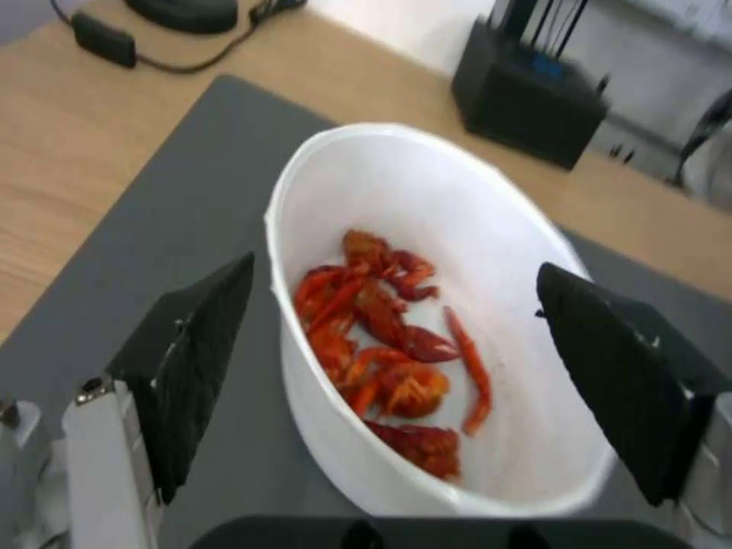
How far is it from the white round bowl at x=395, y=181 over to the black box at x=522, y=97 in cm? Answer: 33.3
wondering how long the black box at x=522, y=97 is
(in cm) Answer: 23.0
